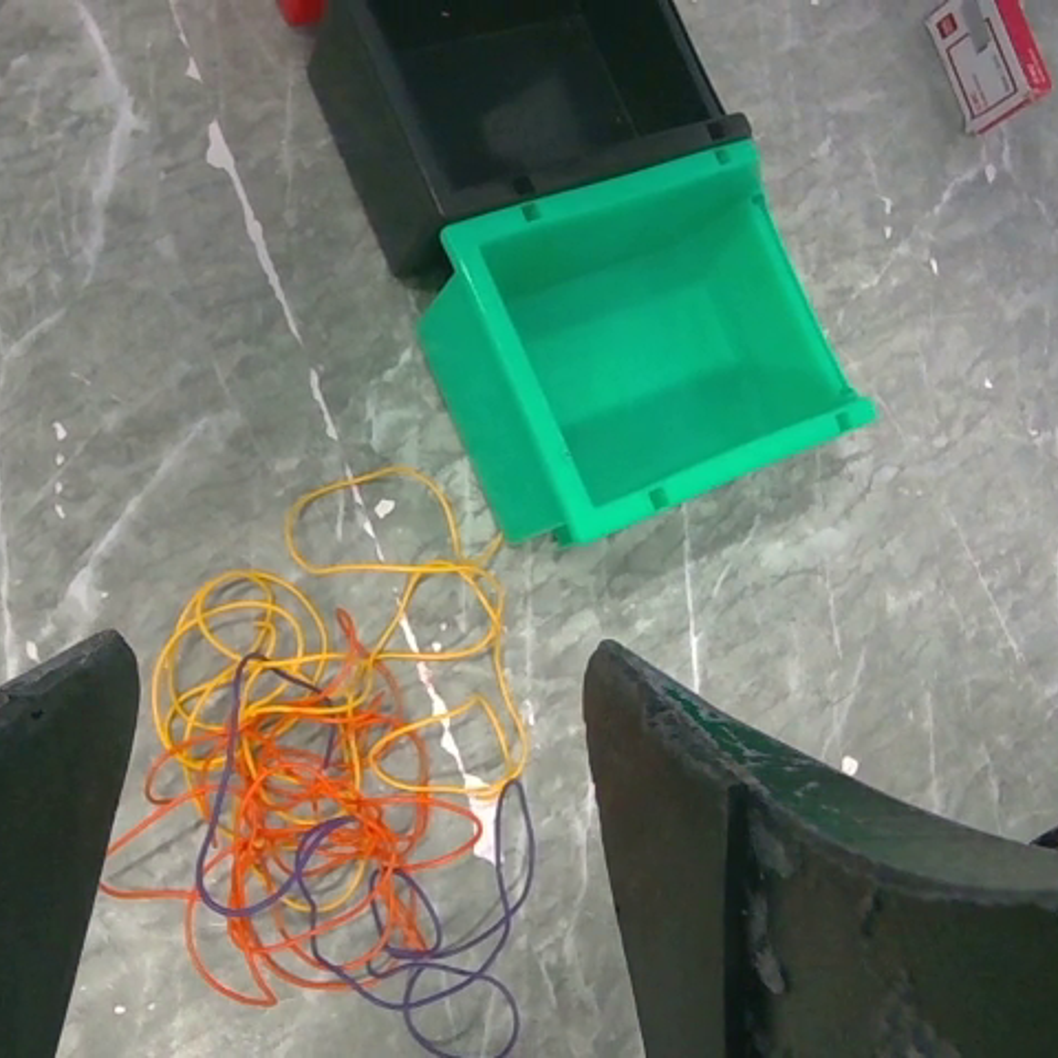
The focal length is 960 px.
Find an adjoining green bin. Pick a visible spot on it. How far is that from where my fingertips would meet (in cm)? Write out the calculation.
Where the fingertips would meet: pixel (357, 647), depth ≈ 14.9 cm
Adjoining green bin: pixel (629, 353), depth ≈ 43.1 cm
Forward = object depth - fingertip depth = 43.1 - 14.9 = 28.2 cm
Right of the fingertips ≈ 11.1 cm
Down from the fingertips ≈ -10.0 cm
Total distance = sqrt(forward^2 + right^2 + down^2) = sqrt(28.2^2 + 11.1^2 + (-10.0)^2) = 31.9 cm
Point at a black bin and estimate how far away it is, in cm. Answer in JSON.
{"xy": [499, 100], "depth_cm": 43.3}
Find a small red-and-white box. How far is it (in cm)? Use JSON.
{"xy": [992, 76], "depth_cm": 49.5}
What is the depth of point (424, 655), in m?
0.38
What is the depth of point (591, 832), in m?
0.39
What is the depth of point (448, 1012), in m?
0.36
